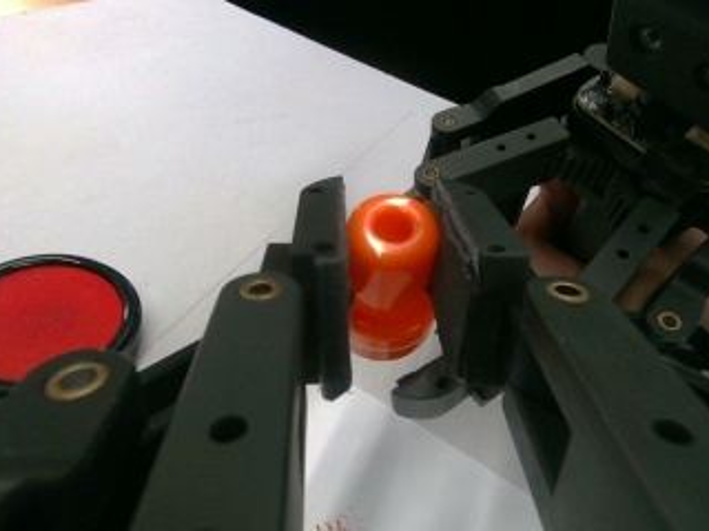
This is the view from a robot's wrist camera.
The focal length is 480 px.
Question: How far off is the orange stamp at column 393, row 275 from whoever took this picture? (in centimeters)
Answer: 9.8 cm.

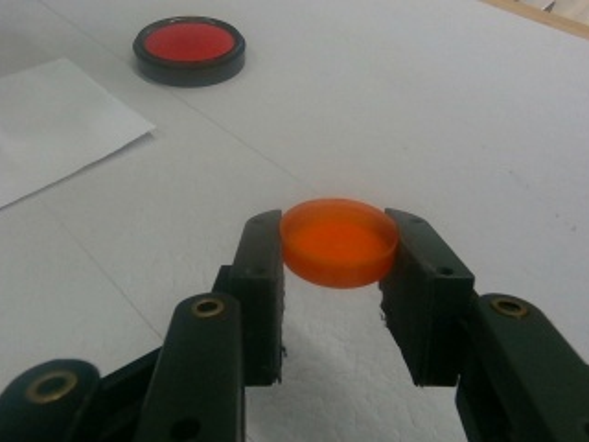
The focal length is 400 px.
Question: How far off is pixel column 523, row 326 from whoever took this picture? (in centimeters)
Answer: 6.3 cm.

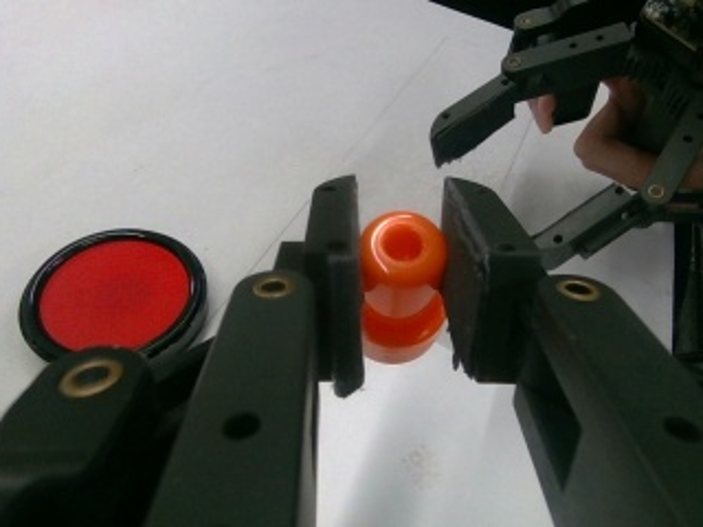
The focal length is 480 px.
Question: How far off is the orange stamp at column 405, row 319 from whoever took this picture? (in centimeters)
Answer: 11.3 cm.

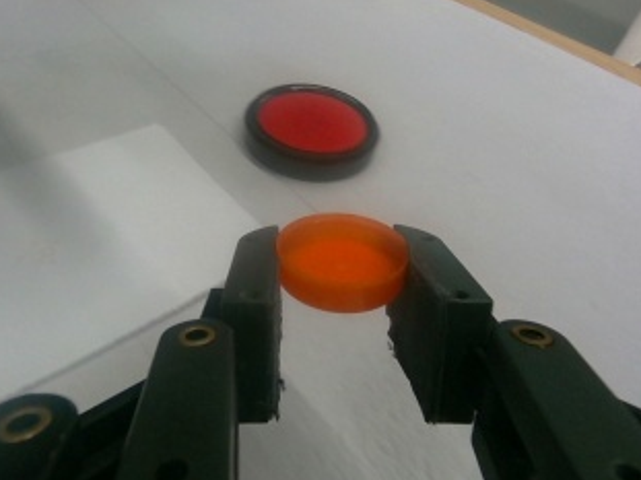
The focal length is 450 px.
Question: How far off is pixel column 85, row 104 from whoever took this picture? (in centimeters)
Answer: 22.7 cm.

